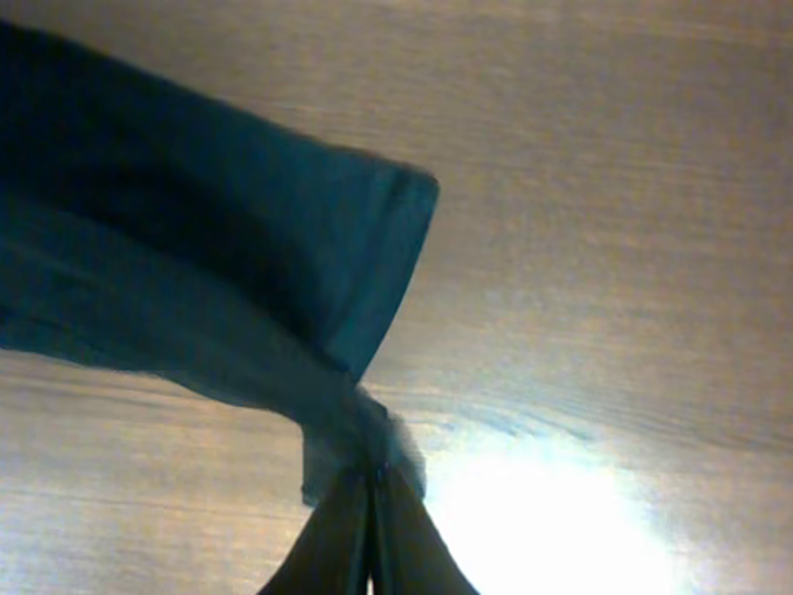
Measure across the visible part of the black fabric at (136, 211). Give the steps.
Real size: about 18.7 cm
Edges: (85, 364), (179, 88)
Size in pixels = sqrt((179 - 85)^2 + (364 - 88)^2) = 292 px
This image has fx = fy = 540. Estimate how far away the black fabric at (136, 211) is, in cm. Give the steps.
Distance from the camera = focal length * real size / size in pixels = 540 * 18.7 / 292 = 34.6 cm
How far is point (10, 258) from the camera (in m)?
0.329
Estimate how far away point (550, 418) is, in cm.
36.3
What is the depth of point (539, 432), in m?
0.363
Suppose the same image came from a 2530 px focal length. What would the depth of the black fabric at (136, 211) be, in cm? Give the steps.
Distance from the camera = focal length * real size / size in pixels = 2530 * 18.7 / 292 = 162.0 cm
